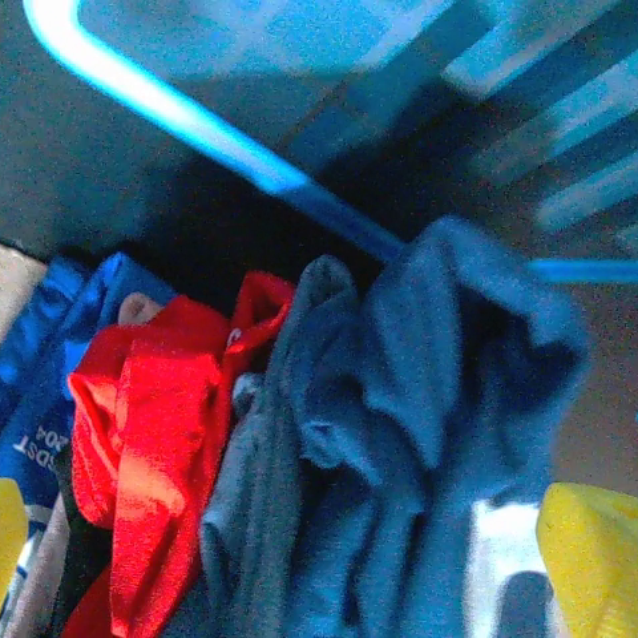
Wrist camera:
Does the red tee at pixel column 158, row 440 appear on the right-hand side relative to the gripper? No.
Distance the end effector must still advance to come level with the red tee at pixel column 158, row 440? 0.064 m.
